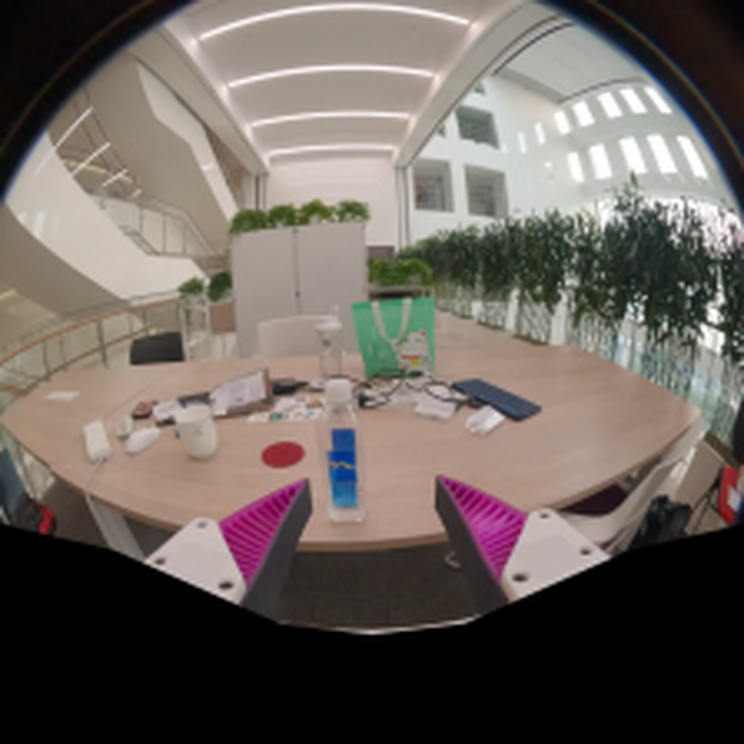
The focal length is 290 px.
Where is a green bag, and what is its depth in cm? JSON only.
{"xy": [393, 333], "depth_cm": 93.2}
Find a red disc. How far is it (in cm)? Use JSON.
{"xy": [283, 453], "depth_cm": 55.7}
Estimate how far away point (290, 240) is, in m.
2.852
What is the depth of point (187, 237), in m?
4.682
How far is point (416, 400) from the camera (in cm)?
78.4
